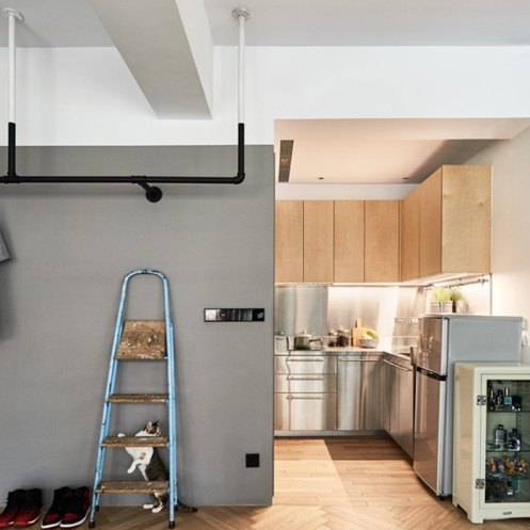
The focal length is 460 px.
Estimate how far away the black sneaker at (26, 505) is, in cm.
268.4
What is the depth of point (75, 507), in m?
2.65
